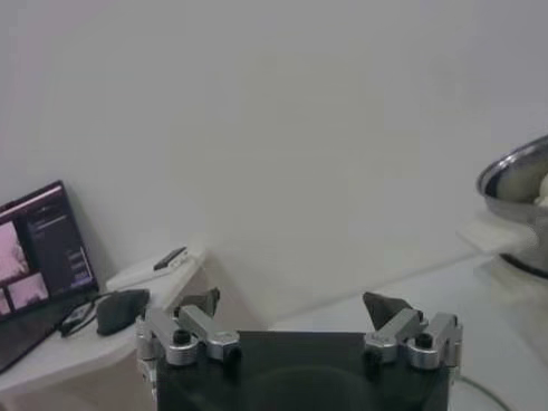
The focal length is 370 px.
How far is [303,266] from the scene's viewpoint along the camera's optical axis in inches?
29.82

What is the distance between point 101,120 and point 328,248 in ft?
1.745

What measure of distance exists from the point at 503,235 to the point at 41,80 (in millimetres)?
852

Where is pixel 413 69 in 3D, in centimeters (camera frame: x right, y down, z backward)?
(24.8, -24.0, -64.6)

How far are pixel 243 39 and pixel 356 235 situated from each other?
0.428 m

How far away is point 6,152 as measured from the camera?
798 mm

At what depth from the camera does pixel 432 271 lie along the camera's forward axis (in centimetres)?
70.4

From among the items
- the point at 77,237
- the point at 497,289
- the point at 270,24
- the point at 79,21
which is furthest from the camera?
the point at 77,237

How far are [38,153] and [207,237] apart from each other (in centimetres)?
40.5

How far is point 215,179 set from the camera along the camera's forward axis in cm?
74.3

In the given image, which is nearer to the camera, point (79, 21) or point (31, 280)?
point (79, 21)

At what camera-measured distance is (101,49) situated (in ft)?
2.360

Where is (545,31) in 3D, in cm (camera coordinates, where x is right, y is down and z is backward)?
(45.4, -29.0, -60.3)

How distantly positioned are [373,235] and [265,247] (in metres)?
0.220

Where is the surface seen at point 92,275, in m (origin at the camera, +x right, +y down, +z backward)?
(-0.391, 0.150, -0.790)

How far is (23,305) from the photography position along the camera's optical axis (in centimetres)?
82.7

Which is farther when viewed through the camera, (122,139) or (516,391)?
(122,139)

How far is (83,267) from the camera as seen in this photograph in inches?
31.11

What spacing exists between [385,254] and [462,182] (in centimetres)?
19.7

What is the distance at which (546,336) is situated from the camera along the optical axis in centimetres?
38.3

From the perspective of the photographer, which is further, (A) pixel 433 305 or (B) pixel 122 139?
(B) pixel 122 139

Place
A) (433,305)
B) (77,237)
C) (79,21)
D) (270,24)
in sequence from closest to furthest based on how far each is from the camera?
(433,305)
(270,24)
(79,21)
(77,237)

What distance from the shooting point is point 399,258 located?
2.379ft
